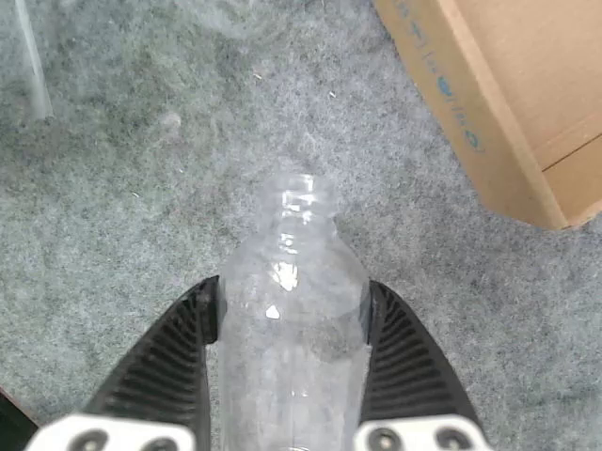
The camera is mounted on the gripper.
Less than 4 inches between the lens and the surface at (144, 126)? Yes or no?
No
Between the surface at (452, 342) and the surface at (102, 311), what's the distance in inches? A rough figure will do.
7 inches
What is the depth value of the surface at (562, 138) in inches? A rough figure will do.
8 inches
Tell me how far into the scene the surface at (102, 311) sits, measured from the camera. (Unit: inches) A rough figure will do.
8 inches
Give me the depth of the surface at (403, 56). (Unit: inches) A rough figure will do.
7 inches
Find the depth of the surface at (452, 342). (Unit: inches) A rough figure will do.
9 inches
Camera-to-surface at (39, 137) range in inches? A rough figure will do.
7 inches
